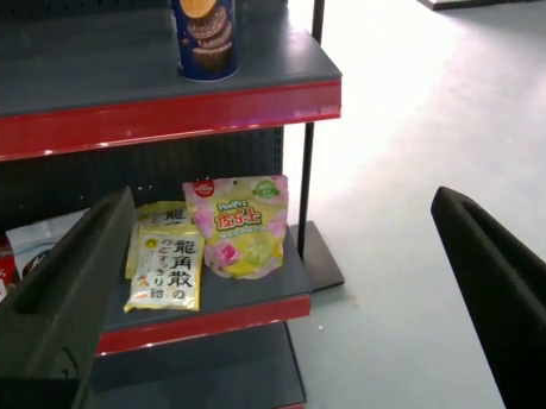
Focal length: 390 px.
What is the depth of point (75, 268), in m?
0.091
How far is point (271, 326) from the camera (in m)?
1.151
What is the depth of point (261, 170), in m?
0.887
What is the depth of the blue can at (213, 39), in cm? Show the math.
Physical size: about 5.6 cm
Edge pixels: (178, 41), (235, 39)
Size in pixels = sqrt((235 - 178)^2 + (41 - 39)^2) = 57 px
Distance = focal length * physical size / size in pixels = 390 * 5.6 / 57 = 38.3 cm
